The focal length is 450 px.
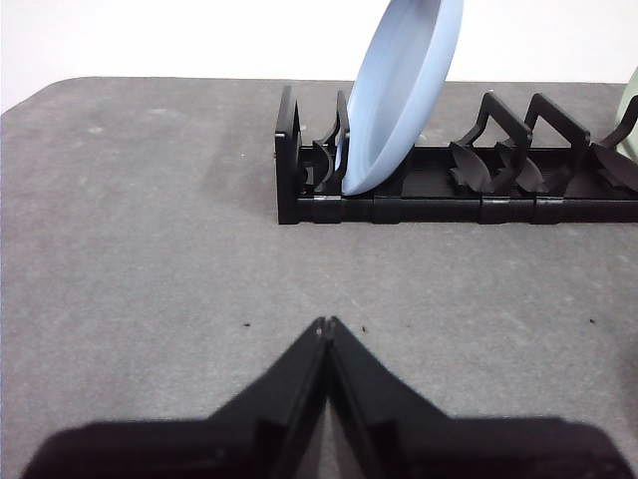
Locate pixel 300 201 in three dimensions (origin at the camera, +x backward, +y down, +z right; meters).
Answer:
(-0.369, -0.032, -0.021)

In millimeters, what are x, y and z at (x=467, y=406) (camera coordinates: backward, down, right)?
(-241, 88, 75)

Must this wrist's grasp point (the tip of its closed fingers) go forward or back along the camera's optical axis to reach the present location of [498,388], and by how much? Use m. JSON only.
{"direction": "forward", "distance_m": 0.127}

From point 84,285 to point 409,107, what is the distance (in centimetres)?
25.0

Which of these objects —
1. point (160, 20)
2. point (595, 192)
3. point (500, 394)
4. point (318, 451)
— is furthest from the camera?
point (160, 20)

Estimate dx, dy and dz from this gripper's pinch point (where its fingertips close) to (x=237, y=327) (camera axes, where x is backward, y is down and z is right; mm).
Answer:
(-160, 25, -56)

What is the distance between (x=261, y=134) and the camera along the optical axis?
1.751 feet

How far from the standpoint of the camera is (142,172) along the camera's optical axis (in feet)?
1.473

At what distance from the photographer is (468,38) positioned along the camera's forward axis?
696mm

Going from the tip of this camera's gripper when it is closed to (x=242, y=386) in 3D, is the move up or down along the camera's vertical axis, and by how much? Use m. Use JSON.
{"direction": "down", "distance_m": 0.051}

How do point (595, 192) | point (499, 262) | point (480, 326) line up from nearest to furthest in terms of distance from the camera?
point (480, 326)
point (499, 262)
point (595, 192)

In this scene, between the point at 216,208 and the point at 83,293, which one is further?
the point at 216,208

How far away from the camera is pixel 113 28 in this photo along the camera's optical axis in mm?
672

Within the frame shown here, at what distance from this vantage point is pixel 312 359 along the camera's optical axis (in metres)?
0.101

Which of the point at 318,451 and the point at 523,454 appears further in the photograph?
the point at 318,451

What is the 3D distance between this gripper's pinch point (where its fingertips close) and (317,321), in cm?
0.8

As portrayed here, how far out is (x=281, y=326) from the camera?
0.285 m

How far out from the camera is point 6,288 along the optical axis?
1.012 feet

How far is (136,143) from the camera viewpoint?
1.657ft

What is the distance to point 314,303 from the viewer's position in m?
0.303

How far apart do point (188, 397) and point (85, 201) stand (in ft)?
0.799

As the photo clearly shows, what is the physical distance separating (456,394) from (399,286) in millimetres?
89

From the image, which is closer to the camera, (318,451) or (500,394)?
(318,451)

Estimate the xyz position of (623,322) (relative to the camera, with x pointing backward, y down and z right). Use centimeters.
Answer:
(-29.2, 5.3, 19.1)

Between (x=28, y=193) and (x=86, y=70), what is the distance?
0.380 meters

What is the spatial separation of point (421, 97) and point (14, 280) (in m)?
0.303

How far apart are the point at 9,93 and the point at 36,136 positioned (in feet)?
0.954
